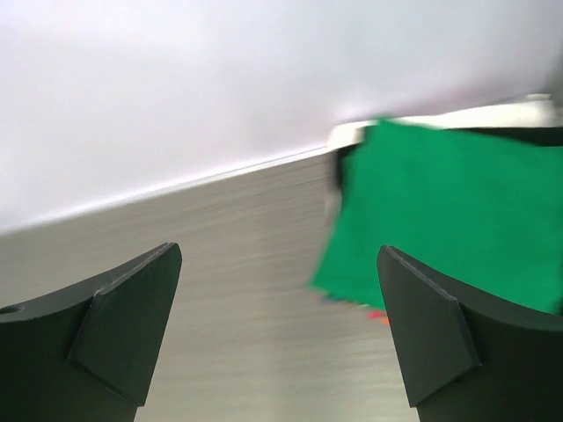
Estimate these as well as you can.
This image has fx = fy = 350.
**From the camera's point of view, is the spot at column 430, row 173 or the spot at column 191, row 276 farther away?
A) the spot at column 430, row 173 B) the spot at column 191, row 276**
B)

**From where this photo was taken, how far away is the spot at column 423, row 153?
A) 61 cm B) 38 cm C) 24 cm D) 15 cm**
B)

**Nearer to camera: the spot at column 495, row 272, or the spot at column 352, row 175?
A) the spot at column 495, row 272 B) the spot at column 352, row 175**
A)

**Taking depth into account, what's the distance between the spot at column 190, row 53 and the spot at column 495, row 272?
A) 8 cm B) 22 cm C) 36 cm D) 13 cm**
C)

